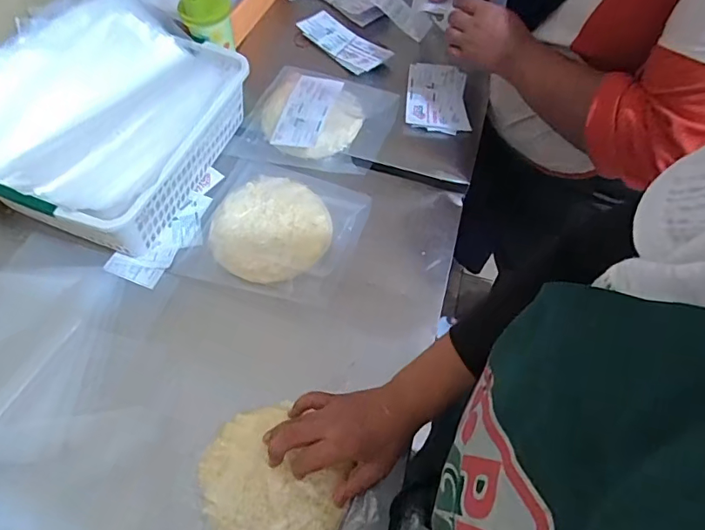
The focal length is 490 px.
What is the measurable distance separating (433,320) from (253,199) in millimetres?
277

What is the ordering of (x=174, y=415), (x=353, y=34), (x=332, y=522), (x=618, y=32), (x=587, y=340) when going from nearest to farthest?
(x=587, y=340), (x=332, y=522), (x=174, y=415), (x=618, y=32), (x=353, y=34)

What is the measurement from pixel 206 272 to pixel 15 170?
235mm

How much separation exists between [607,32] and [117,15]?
625 mm

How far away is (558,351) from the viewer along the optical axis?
25.2 cm

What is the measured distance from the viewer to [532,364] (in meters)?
0.266

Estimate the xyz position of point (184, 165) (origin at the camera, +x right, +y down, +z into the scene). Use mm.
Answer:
(-210, -124, 608)

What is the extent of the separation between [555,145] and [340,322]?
0.411m

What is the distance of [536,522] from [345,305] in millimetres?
382

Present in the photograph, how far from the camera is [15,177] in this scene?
21.15 inches

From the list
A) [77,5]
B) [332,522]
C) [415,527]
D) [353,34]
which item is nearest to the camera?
[415,527]

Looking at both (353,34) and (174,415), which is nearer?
(174,415)

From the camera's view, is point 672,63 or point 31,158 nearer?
point 672,63

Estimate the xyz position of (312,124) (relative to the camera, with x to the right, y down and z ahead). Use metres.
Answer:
(-0.057, -0.201, 0.699)

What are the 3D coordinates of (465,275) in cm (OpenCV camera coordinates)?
(32.7, 3.2, 141.9)

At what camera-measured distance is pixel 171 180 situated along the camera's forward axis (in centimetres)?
58.9

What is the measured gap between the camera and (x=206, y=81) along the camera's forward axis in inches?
24.50

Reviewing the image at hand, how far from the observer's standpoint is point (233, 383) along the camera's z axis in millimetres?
545

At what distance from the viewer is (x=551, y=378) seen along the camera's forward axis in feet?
0.803

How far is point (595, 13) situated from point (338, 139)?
348 mm

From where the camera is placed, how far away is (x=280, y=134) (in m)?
0.684

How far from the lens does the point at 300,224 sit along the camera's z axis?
0.626 metres

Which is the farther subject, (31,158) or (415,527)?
(31,158)
